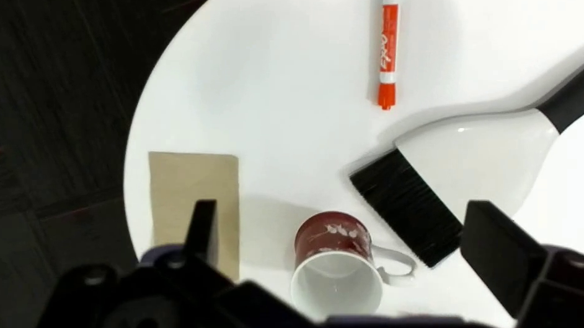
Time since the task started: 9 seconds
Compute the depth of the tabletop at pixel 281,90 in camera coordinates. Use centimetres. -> 48.9 cm.
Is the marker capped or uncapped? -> Capped
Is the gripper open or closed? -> The gripper is open, with its two fingers spread apart.
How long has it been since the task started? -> It has been 9 seconds since the task started.
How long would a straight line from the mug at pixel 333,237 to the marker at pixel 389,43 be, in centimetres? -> 20.3 cm.
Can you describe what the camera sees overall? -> A round white table holds a red Expo marker, a white brush with black bristles, a dark red and white mug, and a flat brown paper-like item. Black gripper fingers reach in from the bottom of the view, and a dark floor shows on the left.
